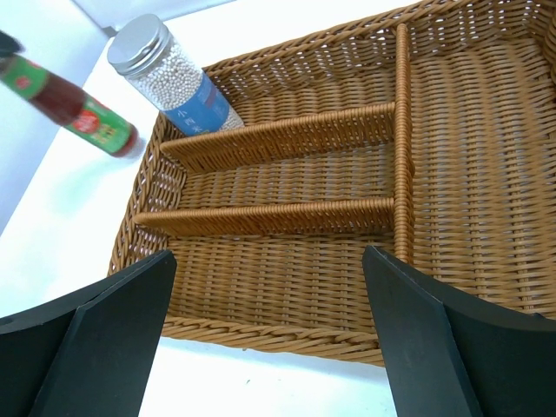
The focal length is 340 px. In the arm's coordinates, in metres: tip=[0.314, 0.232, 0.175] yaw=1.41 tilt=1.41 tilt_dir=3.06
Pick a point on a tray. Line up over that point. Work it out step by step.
Tray: pixel (271, 293)
Where the gripper would land: (357, 319)
Gap right in the picture ≈ -0.073 m
Gap up in the picture ≈ 0.031 m
Picture right, in the arm's axes = (cos(yaw), sin(yaw)) = (cos(1.41), sin(1.41)) = (0.160, 0.987)
Picture up, in the arm's axes = (-sin(yaw), cos(yaw)) = (-0.987, 0.160)
Move = gap right × picture right + gap up × picture up = -0.073 × (0.160, 0.987) + 0.031 × (-0.987, 0.160) = (-0.042, -0.067) m
New position = tip + move = (0.314, 0.232) + (-0.042, -0.067) = (0.272, 0.165) m
Distance to move = √((-0.042)² + (-0.067)²) = 0.079 m
Lined up to begin with (within 0.02 m)? 0.079 ≥ 0.02, so no
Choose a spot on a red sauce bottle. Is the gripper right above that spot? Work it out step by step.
Red sauce bottle: pixel (70, 108)
Where the gripper would land: (357, 319)
Gap right in the picture ≈ -0.281 m
Gap up in the picture ≈ 0.251 m
Picture right, in the arm's axes = (cos(yaw), sin(yaw)) = (cos(1.41), sin(1.41)) = (0.160, 0.987)
Picture up, in the arm's axes = (-sin(yaw), cos(yaw)) = (-0.987, 0.160)
Move = gap right × picture right + gap up × picture up = -0.281 × (0.160, 0.987) + 0.251 × (-0.987, 0.160) = (-0.293, -0.237) m
New position = tip + move = (0.314, 0.232) + (-0.293, -0.237) = (0.021, -0.005) m
Distance to move = √((-0.293)² + (-0.237)²) = 0.377 m
Lined up (within 0.02 m)? 0.377 ≥ 0.02, so no
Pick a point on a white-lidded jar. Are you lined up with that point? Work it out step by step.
White-lidded jar: pixel (145, 54)
Where the gripper would land: (357, 319)
Gap right in the picture ≈ -0.107 m
Gap up in the picture ≈ 0.192 m
Picture right, in the arm's axes = (cos(yaw), sin(yaw)) = (cos(1.41), sin(1.41)) = (0.160, 0.987)
Picture up, in the arm's axes = (-sin(yaw), cos(yaw)) = (-0.987, 0.160)
Move = gap right × picture right + gap up × picture up = -0.107 × (0.160, 0.987) + 0.192 × (-0.987, 0.160) = (-0.207, -0.075) m
New position = tip + move = (0.314, 0.232) + (-0.207, -0.075) = (0.107, 0.157) m
Distance to move = √((-0.207)² + (-0.075)²) = 0.220 m
Lined up (within 0.02 m)? 0.220 ≥ 0.02, so no
